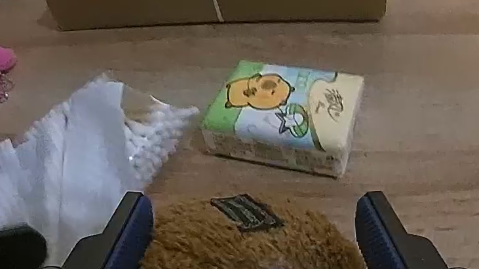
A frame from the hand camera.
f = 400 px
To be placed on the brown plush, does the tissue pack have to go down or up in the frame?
down
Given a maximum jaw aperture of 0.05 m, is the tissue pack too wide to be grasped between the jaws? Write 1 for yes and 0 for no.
1
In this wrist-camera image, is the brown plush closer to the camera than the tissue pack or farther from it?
closer
